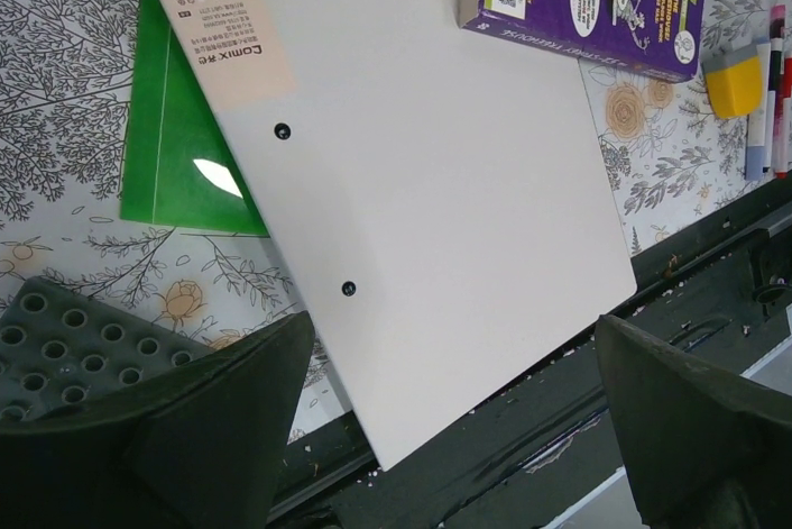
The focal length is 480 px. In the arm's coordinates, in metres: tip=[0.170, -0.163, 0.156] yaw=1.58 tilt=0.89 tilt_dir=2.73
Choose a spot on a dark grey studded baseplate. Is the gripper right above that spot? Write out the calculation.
Dark grey studded baseplate: pixel (68, 349)
Where the gripper would land: (351, 281)
Error right in the picture: about -0.127 m
Error up in the picture: about -0.028 m
Picture right, in the arm's axes = (cos(yaw), sin(yaw)) = (cos(1.58), sin(1.58)) = (-0.009, 1.000)
Picture up, in the arm's axes = (-sin(yaw), cos(yaw)) = (-1.000, -0.009)
Move = error right * picture right + error up * picture up = -0.127 * (-0.009, 1.000) + (-0.028) * (-1.000, -0.009) = (0.029, -0.127) m
New position = tip + move = (0.170, -0.163) + (0.029, -0.127) = (0.199, -0.290) m
Length of the move = sqrt(0.029^2 + (-0.127)^2) = 0.130 m
Lined up (within 0.02 m)? 0.130 >= 0.02, so no
